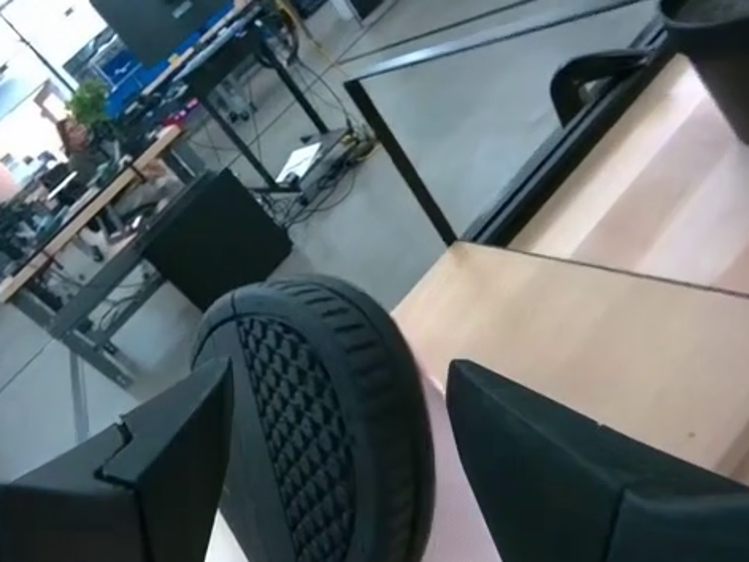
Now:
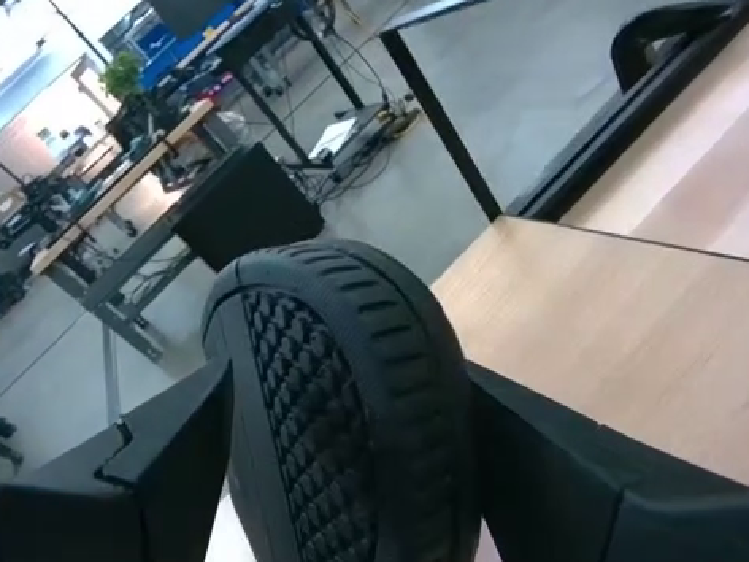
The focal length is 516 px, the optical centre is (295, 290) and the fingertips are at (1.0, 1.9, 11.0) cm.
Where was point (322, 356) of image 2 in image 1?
[307, 369]
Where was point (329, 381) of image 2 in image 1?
[312, 389]
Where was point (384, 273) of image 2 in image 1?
[354, 303]
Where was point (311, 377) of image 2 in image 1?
[298, 386]
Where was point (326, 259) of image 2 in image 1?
[308, 292]
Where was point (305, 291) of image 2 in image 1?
[292, 318]
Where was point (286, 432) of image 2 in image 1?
[281, 436]
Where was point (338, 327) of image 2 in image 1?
[319, 345]
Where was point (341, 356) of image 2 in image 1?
[323, 367]
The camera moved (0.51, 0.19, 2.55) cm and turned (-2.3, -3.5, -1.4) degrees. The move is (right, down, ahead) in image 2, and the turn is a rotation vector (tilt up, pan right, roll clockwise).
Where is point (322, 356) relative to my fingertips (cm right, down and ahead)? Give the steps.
Same point in image 1: (307, 369)
Lens distortion: small
With the camera's turn undone = (307, 369) rotated by (2.3, 3.5, 1.4) degrees = (337, 349)
Parallax in x = 337 - 322 = 15 px
Pixels from centre = 337 - 295 = 42 px
Depth = (focal length * move right - pixels from centre * move ahead) / parallax = (516 * 0.51 - 42 * 2.55) / 15 = (263.16 - 107.1) / 15 = 156.06 / 15 = 10.4 cm
Right of the camera = (x - centre x) * depth / focal length = (322 - 295) * 10.4 / 516 = 0.5 cm
Down from the camera = (y - centre y) * depth / focal length = (356 - 290) * 10.4 / 516 = 1.3 cm
Offset = (right, down, depth) - fingertips = (0.5, 1.3, 10.4) - (1.0, 1.9, 11.0) = (-0.5, -0.6, -0.6) cm
Is that point where the fingertips would close? yes
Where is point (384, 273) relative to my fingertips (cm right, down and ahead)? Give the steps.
Same point in image 1: (354, 303)
Lens distortion: small
With the camera's turn undone = (354, 303) rotated by (2.3, 3.5, 1.4) degrees = (386, 284)
Parallax in y = 284 - 273 = 11 px
Pixels from centre = 284 - 290 = -6 px
Depth = (focal length * move down - pixels from centre * move ahead) / parallax = (516 * 0.19 - (-6) * 2.55) / 11 = (98.04 - (-15.3)) / 11 = 113.34 / 11 = 10.3 cm
Right of the camera = (x - centre x) * depth / focal length = (384 - 295) * 10.3 / 516 = 1.8 cm
Down from the camera = (y - centre y) * depth / focal length = (273 - 290) * 10.3 / 516 = -0.3 cm
Offset = (right, down, depth) - fingertips = (1.8, -0.3, 10.3) - (1.0, 1.9, 11.0) = (0.8, -2.2, -0.7) cm
Is that point where the fingertips would close? no
